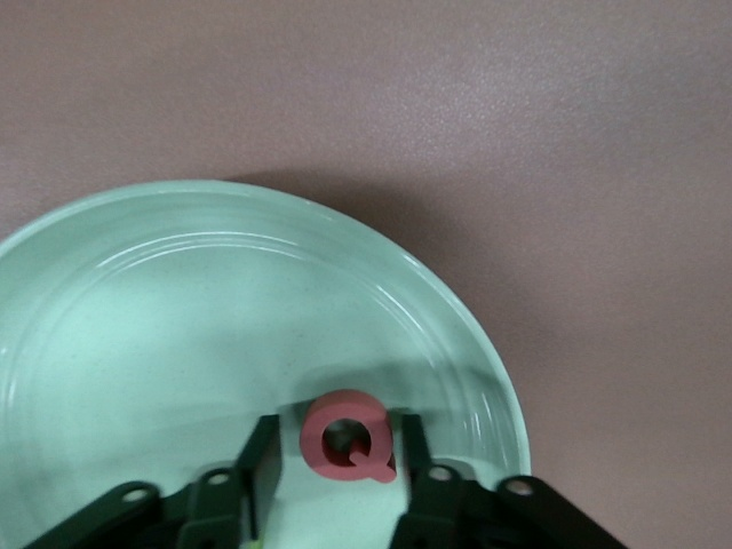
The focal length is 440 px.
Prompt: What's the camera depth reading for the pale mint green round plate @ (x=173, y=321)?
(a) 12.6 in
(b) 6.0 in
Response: (b) 6.0 in

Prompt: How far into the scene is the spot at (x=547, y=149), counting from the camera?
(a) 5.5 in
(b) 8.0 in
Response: (a) 5.5 in

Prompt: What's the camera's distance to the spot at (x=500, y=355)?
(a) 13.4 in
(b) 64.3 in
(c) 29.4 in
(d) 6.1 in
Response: (d) 6.1 in

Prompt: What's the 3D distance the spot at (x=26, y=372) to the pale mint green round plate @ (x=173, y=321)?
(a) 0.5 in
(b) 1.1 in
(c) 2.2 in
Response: (c) 2.2 in

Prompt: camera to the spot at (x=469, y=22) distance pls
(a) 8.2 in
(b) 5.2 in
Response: (b) 5.2 in

